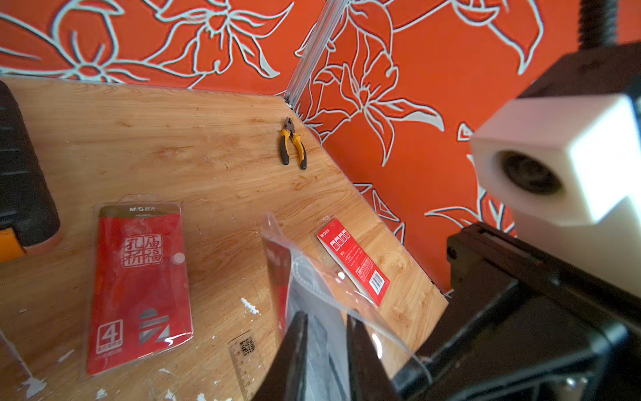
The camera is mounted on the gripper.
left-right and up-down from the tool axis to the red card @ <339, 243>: 0.029 m right; 0.185 m down.
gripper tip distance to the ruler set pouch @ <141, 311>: 0.233 m.
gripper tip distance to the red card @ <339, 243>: 0.340 m.
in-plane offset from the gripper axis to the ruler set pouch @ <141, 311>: 0.184 m left; 0.112 m down.
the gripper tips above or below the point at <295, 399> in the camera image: Above.
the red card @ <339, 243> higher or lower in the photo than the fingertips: Higher.
